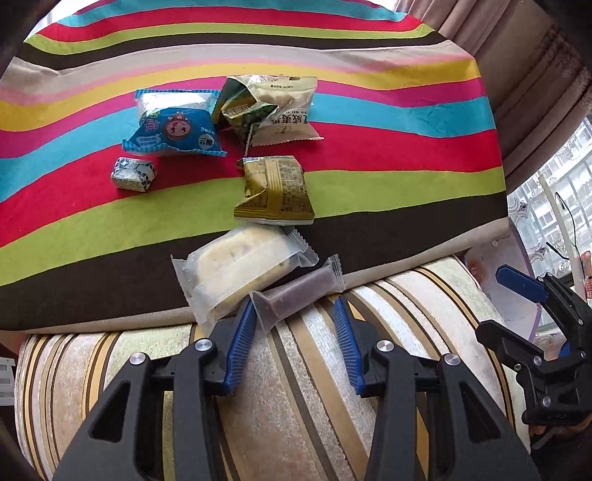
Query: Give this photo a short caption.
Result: Wrapped snacks on striped fabric
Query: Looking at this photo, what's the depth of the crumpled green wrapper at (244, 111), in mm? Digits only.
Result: 150
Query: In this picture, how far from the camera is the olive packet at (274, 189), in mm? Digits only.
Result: 136
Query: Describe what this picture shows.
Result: Several wrapped snacks lie on brightly striped fabric above a beige striped surface, with black gripper jaws with blue pads in the foreground.
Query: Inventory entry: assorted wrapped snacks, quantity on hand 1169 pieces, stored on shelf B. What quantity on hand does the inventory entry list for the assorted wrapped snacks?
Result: The entry lists 1169 pieces on hand.
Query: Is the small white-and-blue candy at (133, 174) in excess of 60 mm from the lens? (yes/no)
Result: yes
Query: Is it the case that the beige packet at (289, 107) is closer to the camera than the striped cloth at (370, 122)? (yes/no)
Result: yes
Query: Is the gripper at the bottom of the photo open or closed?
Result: It is open.
